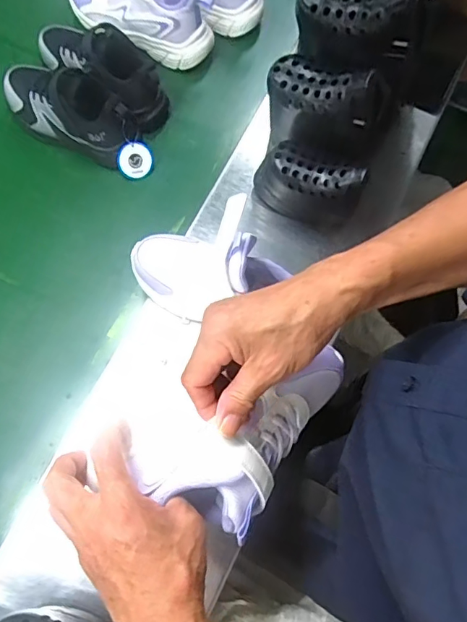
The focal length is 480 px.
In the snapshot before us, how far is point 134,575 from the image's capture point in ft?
0.95

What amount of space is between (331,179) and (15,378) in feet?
1.48

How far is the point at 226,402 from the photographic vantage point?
13.33 inches

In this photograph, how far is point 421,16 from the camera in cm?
51.3

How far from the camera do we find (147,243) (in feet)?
1.92

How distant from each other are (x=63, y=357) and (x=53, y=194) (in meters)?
0.24

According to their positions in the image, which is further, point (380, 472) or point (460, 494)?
point (380, 472)

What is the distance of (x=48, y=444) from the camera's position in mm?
563

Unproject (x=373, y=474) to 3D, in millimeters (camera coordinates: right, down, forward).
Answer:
(102, 120, 352)

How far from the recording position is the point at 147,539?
30.1 cm

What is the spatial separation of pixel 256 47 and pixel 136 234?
14.91 inches

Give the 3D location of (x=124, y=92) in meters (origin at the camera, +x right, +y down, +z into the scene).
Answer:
(-0.146, -0.290, 0.664)

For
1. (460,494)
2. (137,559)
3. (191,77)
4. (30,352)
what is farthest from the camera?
(191,77)

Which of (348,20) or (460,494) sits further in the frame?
(348,20)

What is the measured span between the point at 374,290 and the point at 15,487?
470mm

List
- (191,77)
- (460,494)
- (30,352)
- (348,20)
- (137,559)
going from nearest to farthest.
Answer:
(460,494) < (137,559) < (348,20) < (30,352) < (191,77)

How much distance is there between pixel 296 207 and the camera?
2.068 feet

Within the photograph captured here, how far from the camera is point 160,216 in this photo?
0.69 m

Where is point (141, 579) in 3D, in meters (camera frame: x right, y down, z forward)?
(-0.058, 0.170, 0.290)

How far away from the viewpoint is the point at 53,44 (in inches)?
27.75

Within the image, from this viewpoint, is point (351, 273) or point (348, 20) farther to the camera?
point (348, 20)

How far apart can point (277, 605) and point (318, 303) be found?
1.962 ft

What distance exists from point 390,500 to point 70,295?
1.564 ft
